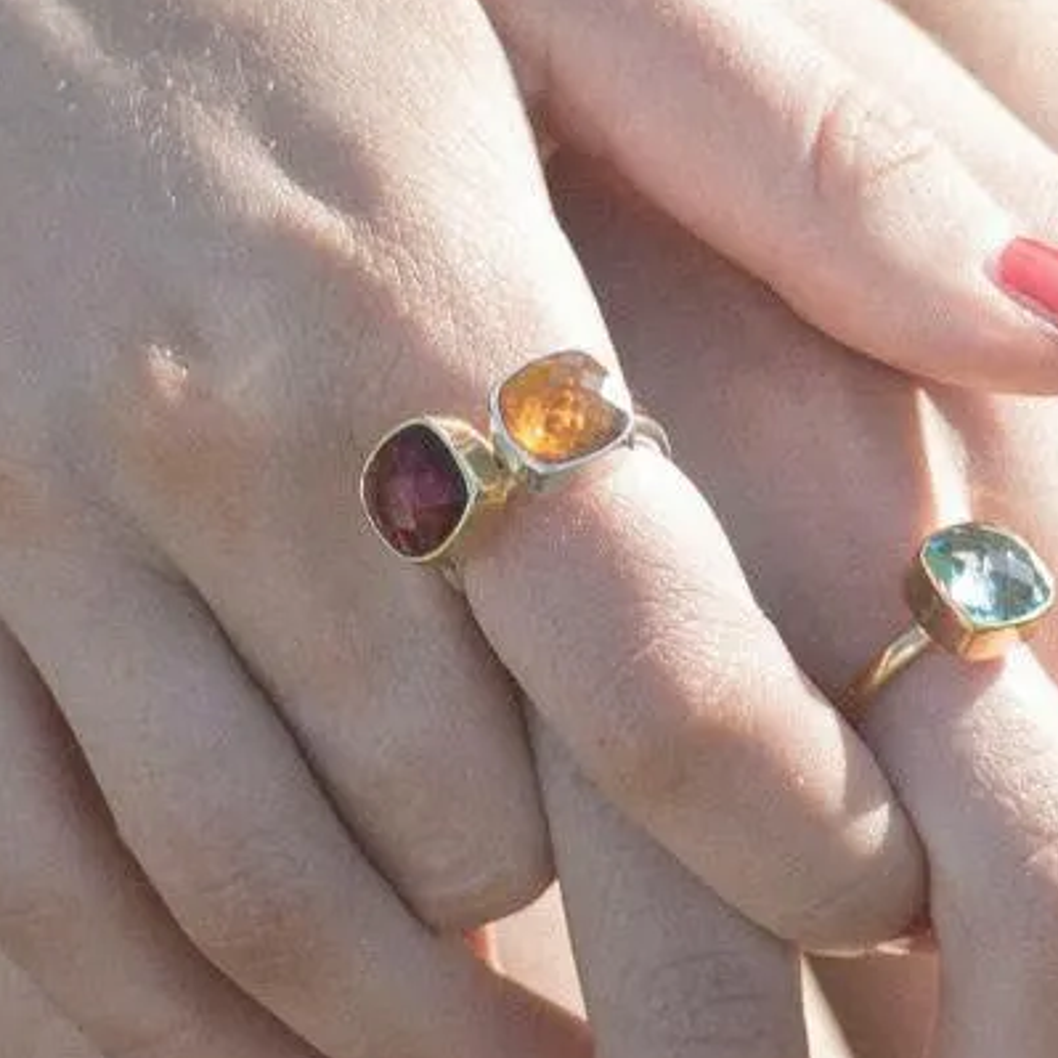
<question>Estimate how far from the lens the aqua stone ring at x=963, y=603 is.</question>
<answer>17.4 inches</answer>
<question>From the point at x=210, y=64, how far is the point at x=635, y=210?</question>
<answer>1.8 inches</answer>
<question>At what distance from the camera does the point at x=210, y=64 appear?</question>
<answer>17.6 inches</answer>
